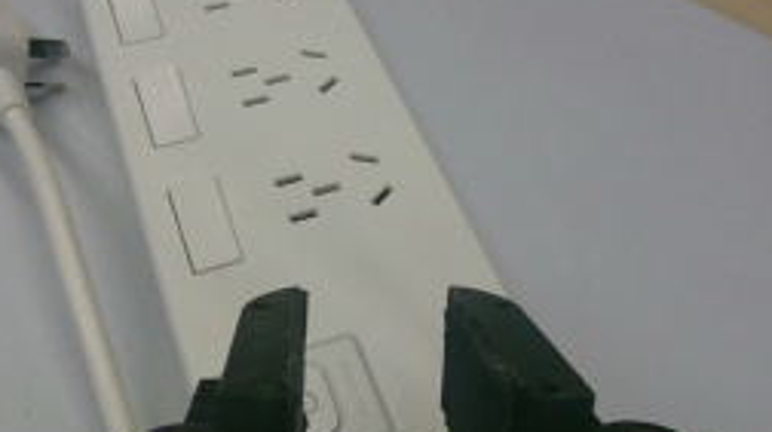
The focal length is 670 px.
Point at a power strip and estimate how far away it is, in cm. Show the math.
Position in the image: (292, 194)
Endpoints: (144, 231), (427, 151)
Span in the image = sqrt((427 - 144)^2 + (231 - 151)^2) = 294 px
Real span ≈ 8.5 cm
Distance = focal length * real span / span in the image = 670 * 8.5 / 294 = 19.4 cm
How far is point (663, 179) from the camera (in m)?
0.22
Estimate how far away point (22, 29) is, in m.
0.21
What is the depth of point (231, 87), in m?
0.21
